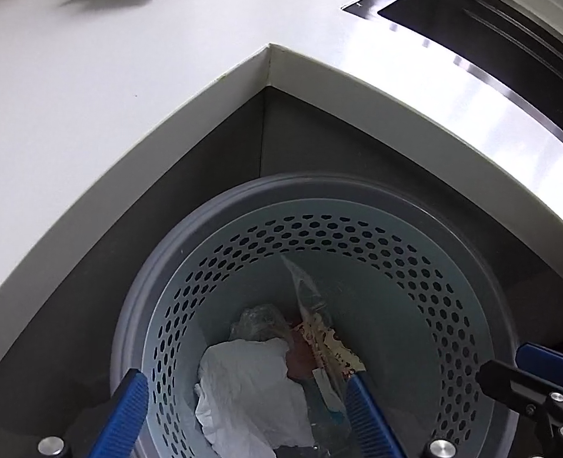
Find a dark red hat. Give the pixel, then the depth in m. No dark red hat in this image
